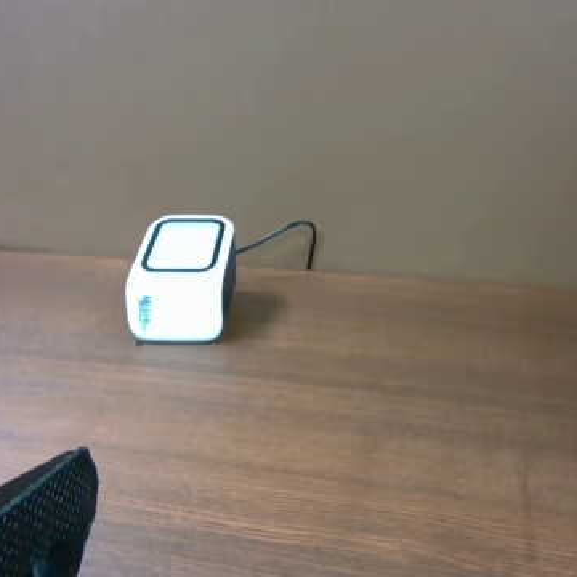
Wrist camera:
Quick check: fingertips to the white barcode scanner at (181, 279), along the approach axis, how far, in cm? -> About 36.6 centimeters
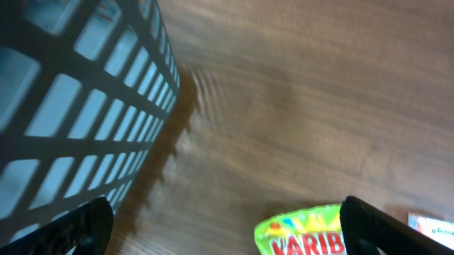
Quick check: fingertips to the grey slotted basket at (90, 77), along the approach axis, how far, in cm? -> About 5.0 centimeters
